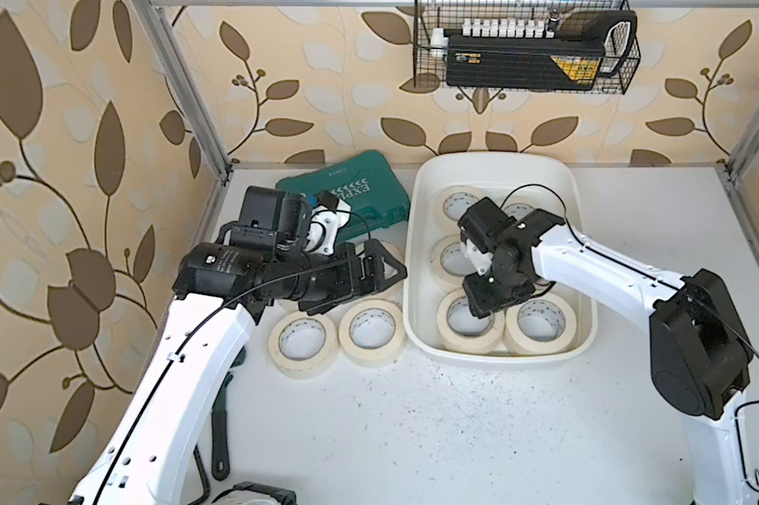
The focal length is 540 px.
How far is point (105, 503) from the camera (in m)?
0.389
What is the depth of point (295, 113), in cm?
115.2
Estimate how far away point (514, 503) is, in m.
0.797
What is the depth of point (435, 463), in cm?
83.2
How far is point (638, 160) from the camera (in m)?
1.267
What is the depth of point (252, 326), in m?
0.504
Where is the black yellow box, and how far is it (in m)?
(587, 49), 0.849 m
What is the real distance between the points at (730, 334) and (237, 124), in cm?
104.0
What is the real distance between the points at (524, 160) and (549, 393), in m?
0.470
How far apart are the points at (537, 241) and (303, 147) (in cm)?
73.1
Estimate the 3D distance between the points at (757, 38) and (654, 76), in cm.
19.1
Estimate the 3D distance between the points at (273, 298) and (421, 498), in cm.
45.0
